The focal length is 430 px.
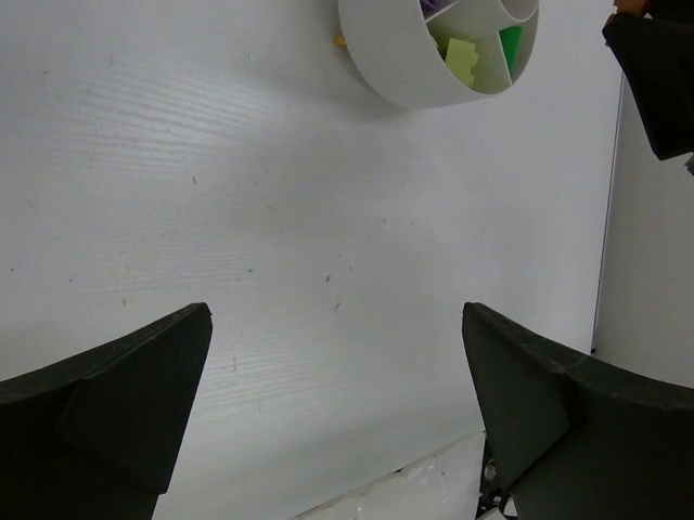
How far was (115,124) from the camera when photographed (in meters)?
0.245

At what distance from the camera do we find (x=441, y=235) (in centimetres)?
44.0

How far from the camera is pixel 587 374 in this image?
0.082 meters

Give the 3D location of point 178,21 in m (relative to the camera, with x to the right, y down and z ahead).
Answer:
(-0.106, -0.151, 0.259)

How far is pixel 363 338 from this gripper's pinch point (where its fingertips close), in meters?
0.244

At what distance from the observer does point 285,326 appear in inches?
13.17

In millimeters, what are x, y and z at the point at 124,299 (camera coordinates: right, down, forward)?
(-139, 21, 258)

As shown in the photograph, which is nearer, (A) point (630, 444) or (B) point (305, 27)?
(A) point (630, 444)

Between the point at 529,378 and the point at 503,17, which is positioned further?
the point at 503,17

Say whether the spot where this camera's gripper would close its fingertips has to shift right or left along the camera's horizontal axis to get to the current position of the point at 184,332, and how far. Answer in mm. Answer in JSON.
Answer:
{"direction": "left", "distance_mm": 45}

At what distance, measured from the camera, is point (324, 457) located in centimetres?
37.5

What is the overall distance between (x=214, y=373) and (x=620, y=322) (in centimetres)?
74.4

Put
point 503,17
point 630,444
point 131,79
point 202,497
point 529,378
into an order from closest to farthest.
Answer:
point 630,444
point 529,378
point 131,79
point 503,17
point 202,497

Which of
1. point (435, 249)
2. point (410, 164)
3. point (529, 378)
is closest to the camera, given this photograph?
point (529, 378)

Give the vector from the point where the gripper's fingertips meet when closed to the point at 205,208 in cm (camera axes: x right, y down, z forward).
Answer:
(-9.1, -5.5, 13.4)

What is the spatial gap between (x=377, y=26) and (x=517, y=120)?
0.939 ft

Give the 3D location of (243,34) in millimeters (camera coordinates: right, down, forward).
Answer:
(-72, -158, 286)

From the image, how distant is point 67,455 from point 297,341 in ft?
0.881

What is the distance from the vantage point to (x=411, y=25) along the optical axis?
0.873ft

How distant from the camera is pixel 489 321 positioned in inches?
4.85

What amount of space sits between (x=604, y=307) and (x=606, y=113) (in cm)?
34.4

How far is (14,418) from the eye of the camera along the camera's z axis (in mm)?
64

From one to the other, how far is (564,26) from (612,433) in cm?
63.8

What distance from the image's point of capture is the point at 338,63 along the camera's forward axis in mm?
337

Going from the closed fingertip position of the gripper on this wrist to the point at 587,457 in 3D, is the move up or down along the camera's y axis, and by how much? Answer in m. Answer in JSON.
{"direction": "down", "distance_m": 0.017}

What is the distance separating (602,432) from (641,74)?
9.32 inches

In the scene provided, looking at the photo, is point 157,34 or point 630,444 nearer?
point 630,444
